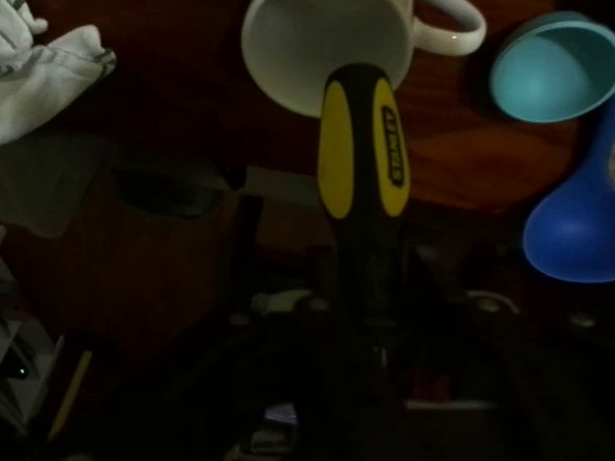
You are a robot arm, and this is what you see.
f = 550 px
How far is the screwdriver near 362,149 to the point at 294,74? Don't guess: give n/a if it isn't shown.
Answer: 5.6 in
